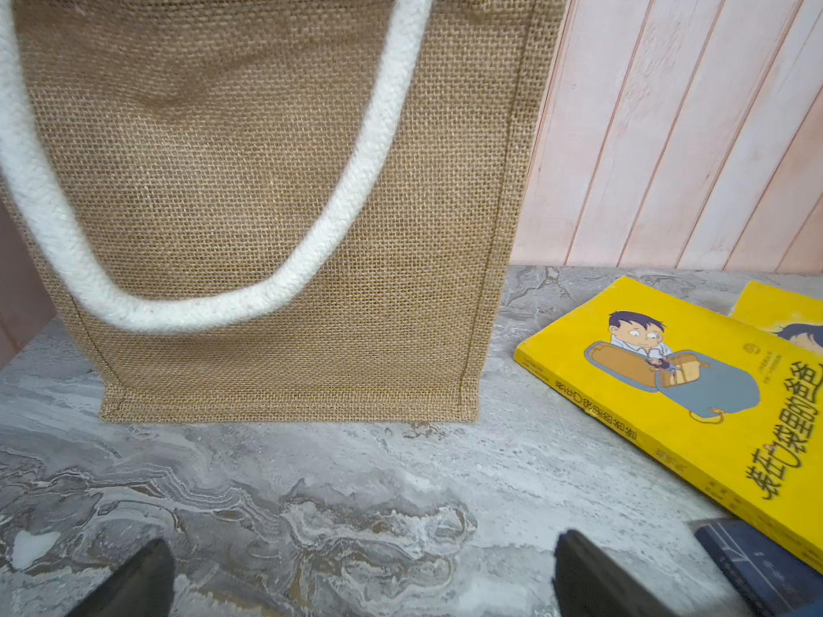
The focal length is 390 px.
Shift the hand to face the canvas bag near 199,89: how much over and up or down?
0.066 m left; 0.098 m up
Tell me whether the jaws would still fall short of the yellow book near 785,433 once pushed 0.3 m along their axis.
No
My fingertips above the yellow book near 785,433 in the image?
No
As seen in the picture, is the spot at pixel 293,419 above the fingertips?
Yes
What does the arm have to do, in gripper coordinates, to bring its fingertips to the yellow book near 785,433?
0.253 m right; 0.069 m down; 0.119 m forward
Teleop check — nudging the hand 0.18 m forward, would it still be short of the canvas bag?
No
